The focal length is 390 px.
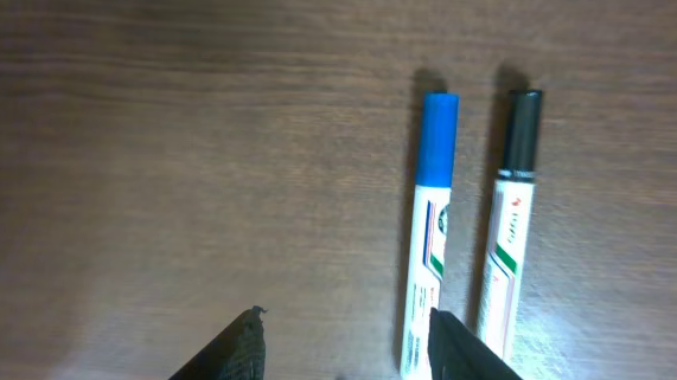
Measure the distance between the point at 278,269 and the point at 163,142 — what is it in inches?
3.08

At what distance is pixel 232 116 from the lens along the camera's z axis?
0.172m

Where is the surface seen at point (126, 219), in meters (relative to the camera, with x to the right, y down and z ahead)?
(-0.099, 0.014, 0.182)

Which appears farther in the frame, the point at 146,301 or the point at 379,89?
the point at 146,301

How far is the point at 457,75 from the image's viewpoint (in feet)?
0.542

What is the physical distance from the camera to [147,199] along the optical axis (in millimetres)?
180

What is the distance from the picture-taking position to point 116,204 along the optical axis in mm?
181

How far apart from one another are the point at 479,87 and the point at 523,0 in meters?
0.040

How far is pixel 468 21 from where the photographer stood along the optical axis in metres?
0.161

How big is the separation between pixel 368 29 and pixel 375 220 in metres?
0.084

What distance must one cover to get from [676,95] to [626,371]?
0.434 feet

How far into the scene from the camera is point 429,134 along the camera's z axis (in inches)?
6.20

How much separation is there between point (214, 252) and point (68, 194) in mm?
73

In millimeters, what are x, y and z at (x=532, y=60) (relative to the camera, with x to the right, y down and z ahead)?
(84, -56, 163)

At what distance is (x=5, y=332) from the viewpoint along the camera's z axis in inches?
7.63

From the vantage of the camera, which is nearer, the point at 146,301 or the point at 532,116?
the point at 532,116

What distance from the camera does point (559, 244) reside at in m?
0.175

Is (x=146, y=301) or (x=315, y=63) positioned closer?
(x=315, y=63)

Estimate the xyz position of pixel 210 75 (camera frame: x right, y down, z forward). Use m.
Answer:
(-0.056, -0.050, 0.170)

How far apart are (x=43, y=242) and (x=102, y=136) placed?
60 mm

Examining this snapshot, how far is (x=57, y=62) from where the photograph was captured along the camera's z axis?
172 millimetres
